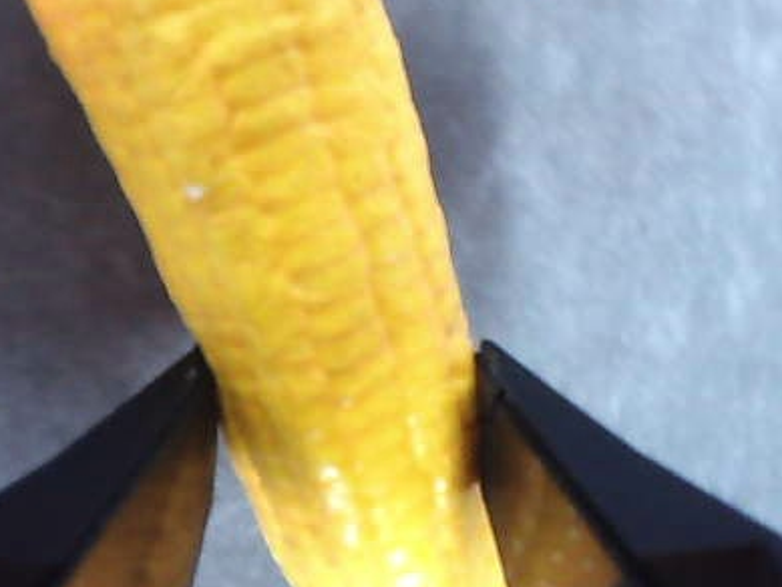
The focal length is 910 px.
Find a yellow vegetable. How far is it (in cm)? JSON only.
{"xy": [254, 107], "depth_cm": 10.6}
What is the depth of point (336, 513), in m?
0.121
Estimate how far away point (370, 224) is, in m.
0.112
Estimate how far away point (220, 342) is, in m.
0.116
